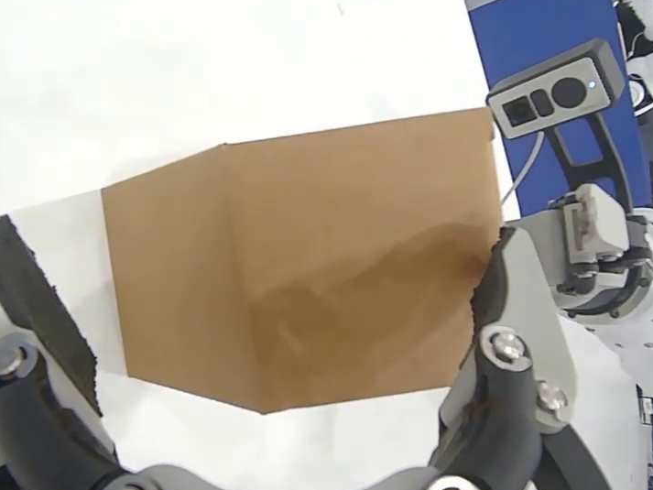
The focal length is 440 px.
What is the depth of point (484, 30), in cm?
104.3
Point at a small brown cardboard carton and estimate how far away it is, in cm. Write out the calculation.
Position in the image: (311, 269)
Endpoints: (293, 137), (332, 402)
Span in the image = √((332 - 293)² + (402 - 137)²) = 268 px
Real span ≈ 7.4 cm
Distance from the camera = focal length × real span / span in the image = 440 × 7.4 / 268 = 12.1 cm
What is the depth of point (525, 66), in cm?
102.2
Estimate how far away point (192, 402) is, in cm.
20.3
